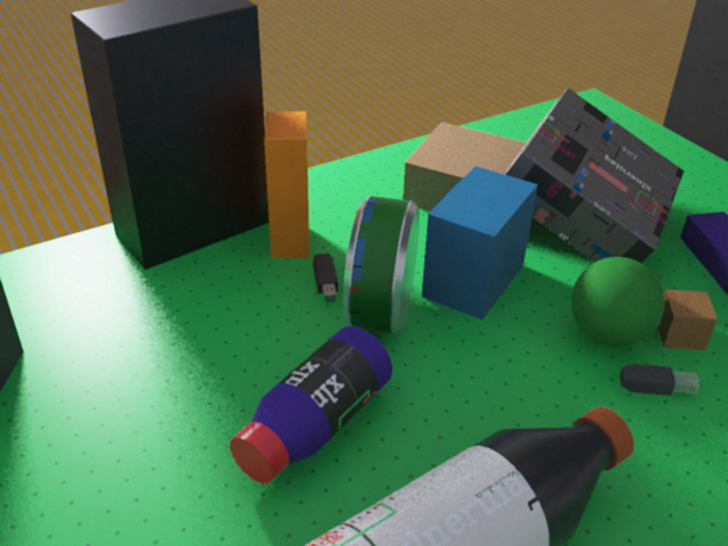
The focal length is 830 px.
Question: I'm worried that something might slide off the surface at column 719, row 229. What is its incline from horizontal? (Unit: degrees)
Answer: around 0°

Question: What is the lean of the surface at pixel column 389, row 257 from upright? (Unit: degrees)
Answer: around 44°

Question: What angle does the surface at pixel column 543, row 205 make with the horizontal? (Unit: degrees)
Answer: around 90°

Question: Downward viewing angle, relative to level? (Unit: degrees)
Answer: around 38°

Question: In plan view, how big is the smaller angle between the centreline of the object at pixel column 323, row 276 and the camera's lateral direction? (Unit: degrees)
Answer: around 81°

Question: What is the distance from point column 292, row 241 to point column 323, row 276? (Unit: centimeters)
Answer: around 4 cm

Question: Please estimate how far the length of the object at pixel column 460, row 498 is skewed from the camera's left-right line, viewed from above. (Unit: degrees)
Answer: around 36°

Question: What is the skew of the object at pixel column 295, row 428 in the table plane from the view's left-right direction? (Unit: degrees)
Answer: around 54°

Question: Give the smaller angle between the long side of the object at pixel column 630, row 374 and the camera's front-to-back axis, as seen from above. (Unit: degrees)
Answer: around 85°

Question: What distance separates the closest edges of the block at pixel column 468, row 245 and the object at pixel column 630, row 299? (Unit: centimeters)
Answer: around 5 cm

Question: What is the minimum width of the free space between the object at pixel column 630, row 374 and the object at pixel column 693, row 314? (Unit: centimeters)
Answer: around 3 cm

